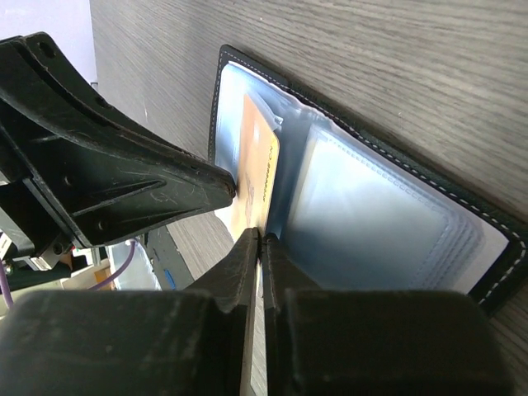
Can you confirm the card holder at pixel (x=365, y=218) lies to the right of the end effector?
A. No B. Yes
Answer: B
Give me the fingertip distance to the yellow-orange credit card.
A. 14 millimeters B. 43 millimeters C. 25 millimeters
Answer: B
